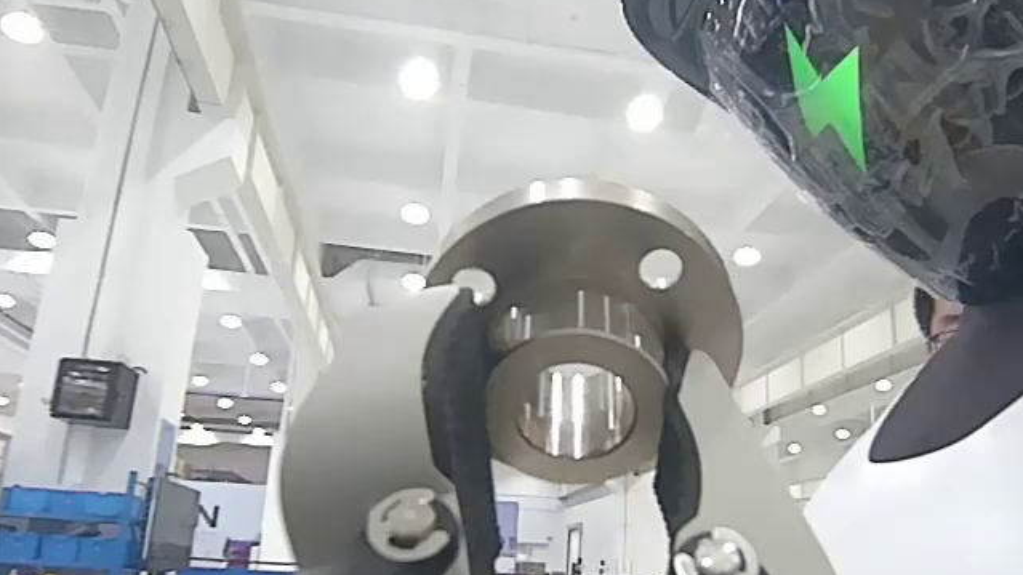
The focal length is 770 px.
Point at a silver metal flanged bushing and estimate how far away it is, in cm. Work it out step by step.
Position in the image: (605, 284)
Edges: (500, 359), (727, 275)
Apparent size = √((727 − 500)² + (359 − 275)²) = 242 px
Actual size ≈ 3.8 cm
Depth = focal length × actual size / apparent size = 770 × 3.8 / 242 = 12.1 cm
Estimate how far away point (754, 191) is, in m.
6.53
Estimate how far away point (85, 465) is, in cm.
548.1
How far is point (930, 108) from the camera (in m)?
0.25
